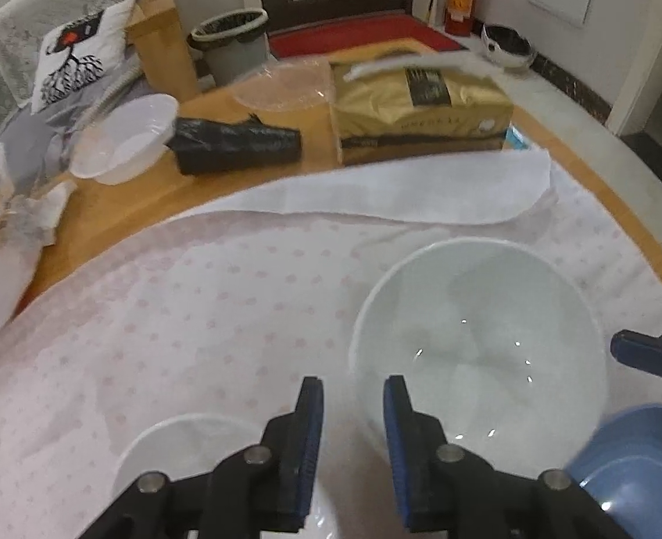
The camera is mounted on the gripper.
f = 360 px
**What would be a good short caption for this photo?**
Robot gripper above bowls on a table

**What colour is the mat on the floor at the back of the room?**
Red

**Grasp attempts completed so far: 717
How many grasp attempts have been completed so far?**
717 grasp attempts

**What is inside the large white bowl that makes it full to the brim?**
Nothing; the large bowl is empty.

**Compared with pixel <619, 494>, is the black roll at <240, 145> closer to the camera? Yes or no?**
No.

